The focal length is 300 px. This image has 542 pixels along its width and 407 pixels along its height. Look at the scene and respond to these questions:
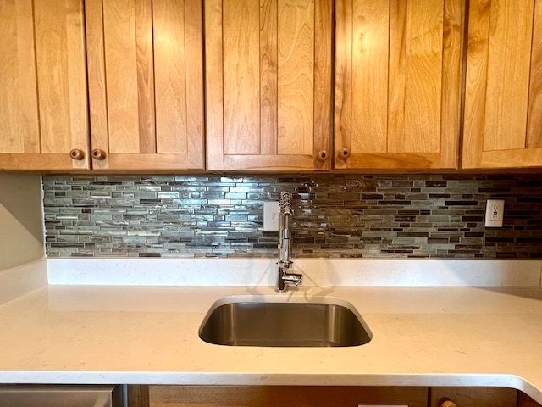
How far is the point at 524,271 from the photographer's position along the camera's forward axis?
1.25 metres

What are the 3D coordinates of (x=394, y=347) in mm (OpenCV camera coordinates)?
(317, 370, 773)

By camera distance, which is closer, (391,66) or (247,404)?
(247,404)

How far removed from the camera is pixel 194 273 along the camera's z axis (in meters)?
1.26

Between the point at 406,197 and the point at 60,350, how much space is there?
1274mm

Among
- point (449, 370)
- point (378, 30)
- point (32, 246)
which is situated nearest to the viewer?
point (449, 370)

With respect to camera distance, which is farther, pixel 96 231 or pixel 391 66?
pixel 96 231

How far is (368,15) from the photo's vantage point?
956 mm

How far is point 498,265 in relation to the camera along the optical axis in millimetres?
1249

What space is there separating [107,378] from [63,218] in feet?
2.84

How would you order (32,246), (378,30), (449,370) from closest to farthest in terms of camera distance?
(449,370) → (378,30) → (32,246)

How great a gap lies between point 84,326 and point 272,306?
620 mm

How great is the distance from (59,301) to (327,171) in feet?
3.49

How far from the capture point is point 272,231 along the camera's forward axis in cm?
127

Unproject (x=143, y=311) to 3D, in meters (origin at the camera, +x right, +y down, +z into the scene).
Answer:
(-0.42, 0.36, 1.00)

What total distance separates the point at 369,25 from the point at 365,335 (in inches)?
38.5

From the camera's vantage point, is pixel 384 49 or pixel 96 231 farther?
pixel 96 231

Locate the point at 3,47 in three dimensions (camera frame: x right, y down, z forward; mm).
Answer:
(-863, -504, 969)

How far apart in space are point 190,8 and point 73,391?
3.59 feet

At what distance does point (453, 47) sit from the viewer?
96 centimetres

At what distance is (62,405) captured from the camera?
26.9 inches

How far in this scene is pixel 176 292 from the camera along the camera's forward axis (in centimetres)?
117

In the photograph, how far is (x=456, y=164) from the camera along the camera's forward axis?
985 mm
